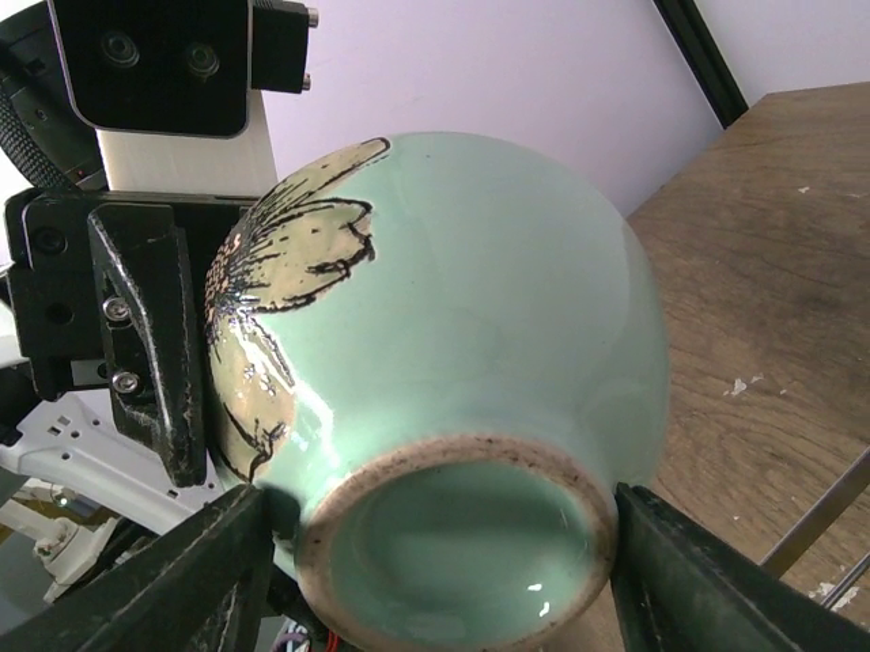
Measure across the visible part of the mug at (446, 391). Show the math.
Real size ~ 8.7 cm
Opposite edges: (213, 394), (667, 389)
Apparent size = sqrt((667 - 213)**2 + (394 - 389)**2) = 454 px
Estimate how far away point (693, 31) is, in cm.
70.6
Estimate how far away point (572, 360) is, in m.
0.09
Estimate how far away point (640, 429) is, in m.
0.10
